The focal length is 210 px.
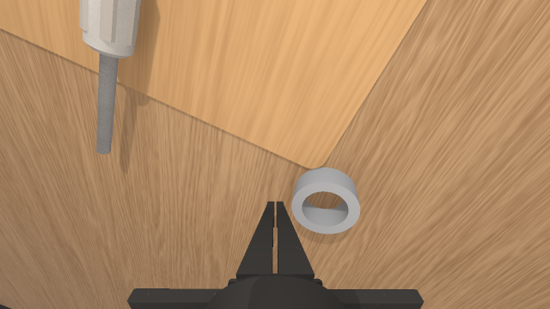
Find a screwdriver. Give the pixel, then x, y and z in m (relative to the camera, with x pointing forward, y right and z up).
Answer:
(112, 40), at (0.117, -0.091, 0.063)

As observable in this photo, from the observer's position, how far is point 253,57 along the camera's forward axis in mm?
127

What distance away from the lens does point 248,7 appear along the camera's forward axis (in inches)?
4.56

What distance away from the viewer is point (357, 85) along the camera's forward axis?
123mm

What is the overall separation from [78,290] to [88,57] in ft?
1.390

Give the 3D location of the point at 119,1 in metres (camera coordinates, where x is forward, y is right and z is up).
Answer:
(0.109, -0.081, 0.079)

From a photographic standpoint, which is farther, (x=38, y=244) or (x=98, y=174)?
(x=38, y=244)

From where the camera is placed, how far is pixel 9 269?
38.3 cm

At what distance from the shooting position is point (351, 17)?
109 millimetres

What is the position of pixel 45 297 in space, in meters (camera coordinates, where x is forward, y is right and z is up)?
(0.415, -0.452, -0.281)

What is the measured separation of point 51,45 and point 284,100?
6.83 inches

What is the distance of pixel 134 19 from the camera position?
119 millimetres

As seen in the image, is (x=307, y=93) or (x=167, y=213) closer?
(x=307, y=93)

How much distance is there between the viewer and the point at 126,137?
0.593 ft

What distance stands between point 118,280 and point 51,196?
156 millimetres

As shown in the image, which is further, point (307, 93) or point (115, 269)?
point (115, 269)

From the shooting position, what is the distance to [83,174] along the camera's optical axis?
21.6 centimetres

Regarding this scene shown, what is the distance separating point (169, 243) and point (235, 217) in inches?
3.99
